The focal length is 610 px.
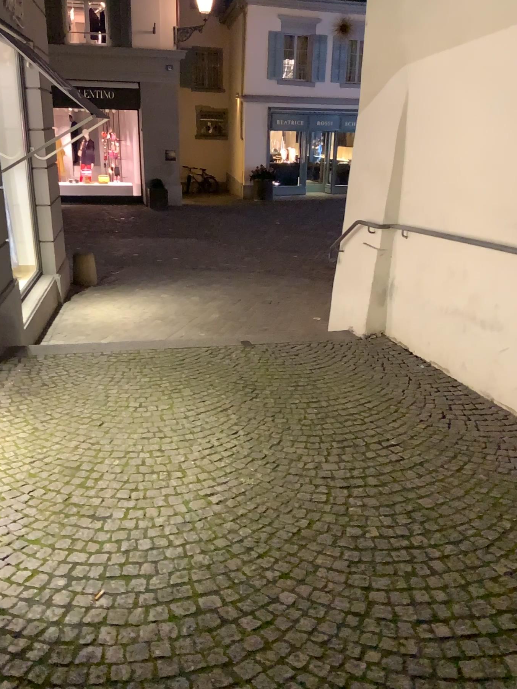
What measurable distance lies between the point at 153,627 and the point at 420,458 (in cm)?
151

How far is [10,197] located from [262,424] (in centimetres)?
287

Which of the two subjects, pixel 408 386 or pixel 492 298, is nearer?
pixel 492 298

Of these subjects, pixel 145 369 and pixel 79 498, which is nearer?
pixel 79 498

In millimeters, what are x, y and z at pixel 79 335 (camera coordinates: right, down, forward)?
(-1360, -70, 4598)

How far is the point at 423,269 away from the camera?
4.11m

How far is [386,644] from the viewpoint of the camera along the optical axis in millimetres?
1697

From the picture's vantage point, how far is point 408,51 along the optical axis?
416 cm

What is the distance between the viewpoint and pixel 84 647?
1.65 meters

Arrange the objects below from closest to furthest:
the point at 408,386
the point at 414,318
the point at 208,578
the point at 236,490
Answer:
the point at 208,578, the point at 236,490, the point at 408,386, the point at 414,318

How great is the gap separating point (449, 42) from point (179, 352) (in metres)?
2.64

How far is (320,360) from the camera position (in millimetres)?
4179

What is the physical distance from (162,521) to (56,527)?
1.23 feet

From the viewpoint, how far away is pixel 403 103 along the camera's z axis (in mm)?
4277

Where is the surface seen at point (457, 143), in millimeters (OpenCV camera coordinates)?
(1192, -1204, 3604)

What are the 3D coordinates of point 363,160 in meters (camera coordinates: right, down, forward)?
(0.84, -1.48, 4.84)

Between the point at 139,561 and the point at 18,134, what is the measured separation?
389cm

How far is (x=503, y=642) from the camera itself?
171cm

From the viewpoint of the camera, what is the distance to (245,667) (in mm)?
1604

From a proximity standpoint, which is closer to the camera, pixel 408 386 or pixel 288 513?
pixel 288 513

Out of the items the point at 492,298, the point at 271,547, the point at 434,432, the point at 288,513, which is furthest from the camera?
the point at 492,298

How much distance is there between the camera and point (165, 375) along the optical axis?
3.85m

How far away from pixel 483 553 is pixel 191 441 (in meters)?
1.40
